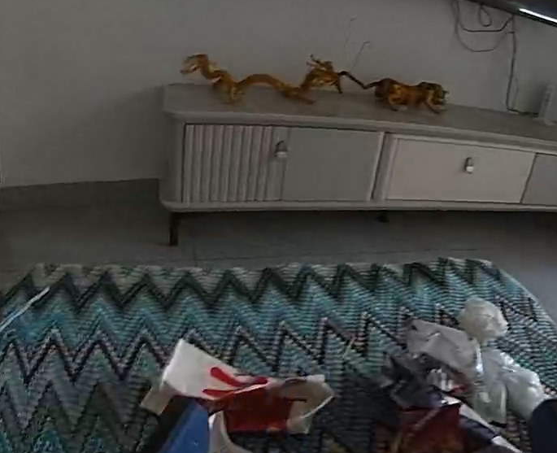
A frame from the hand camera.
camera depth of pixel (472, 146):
1.54 m
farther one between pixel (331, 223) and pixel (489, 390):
Pixel (331, 223)
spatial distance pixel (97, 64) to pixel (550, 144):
1.57 m
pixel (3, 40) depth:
1.33 m
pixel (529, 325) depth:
0.49 m
